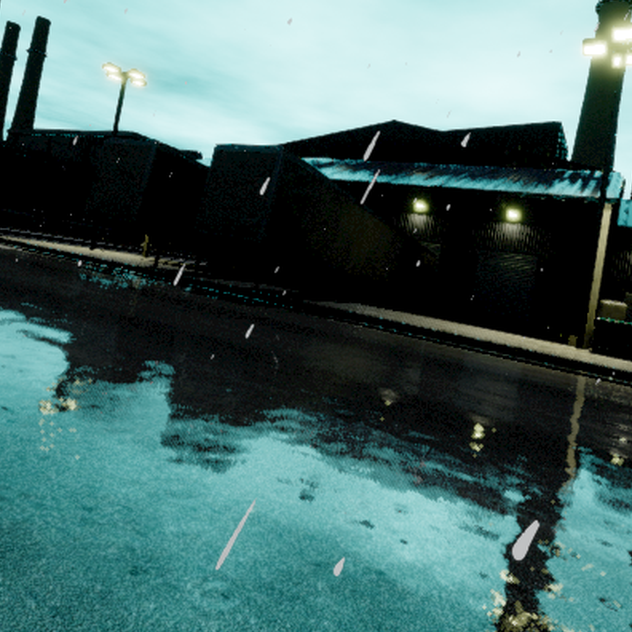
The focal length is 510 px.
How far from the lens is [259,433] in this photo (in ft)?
13.5

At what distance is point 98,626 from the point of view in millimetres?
1918

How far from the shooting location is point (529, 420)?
613cm

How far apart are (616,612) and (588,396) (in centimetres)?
691

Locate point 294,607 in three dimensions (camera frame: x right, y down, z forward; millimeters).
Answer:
(-79, 1129, 2181)

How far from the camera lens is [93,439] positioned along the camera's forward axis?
3.47 metres

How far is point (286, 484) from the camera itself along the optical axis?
3289 mm

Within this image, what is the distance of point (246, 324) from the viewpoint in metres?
10.3

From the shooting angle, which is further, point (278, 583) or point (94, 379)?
point (94, 379)

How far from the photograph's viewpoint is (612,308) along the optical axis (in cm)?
1880

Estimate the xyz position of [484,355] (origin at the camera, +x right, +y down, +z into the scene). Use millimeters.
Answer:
(4008, 868, 12191)

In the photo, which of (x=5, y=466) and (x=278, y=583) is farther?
(x=5, y=466)

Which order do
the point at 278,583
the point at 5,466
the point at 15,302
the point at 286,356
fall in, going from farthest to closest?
the point at 15,302 → the point at 286,356 → the point at 5,466 → the point at 278,583

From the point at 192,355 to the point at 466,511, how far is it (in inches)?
164

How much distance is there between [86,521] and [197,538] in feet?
1.69

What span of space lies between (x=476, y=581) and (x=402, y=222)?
27.1 m

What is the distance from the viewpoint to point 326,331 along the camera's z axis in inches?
455

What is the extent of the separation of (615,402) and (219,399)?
687 cm

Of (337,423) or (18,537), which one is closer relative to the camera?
(18,537)

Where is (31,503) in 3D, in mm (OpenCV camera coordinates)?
(-1348, 869, 2607)

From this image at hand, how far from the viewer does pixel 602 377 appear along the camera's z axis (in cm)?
1118

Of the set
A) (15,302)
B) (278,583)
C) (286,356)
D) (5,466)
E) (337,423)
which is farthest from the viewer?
(15,302)

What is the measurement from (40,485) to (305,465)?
159 centimetres
